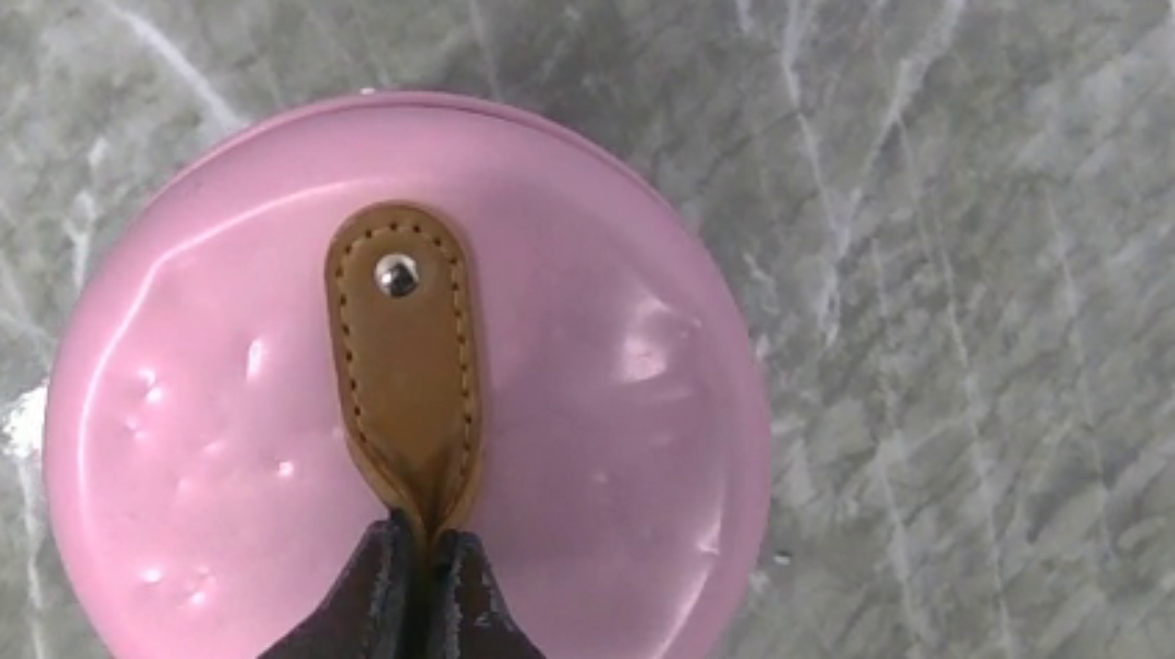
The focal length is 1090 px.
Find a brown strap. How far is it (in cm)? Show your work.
Position in the image: (400, 269)
Opposite edges: (339, 380), (477, 366)
Apparent size = √((477 - 339)² + (380 - 366)²) = 139 px
True size ≈ 1.9 cm
Depth = focal length · true size / apparent size = 1090 · 1.9 / 139 = 14.9 cm
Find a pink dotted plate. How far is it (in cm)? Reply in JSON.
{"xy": [214, 505], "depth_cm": 15.1}
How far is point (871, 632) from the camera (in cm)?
33.8
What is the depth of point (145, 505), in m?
0.150
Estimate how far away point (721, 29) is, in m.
0.292
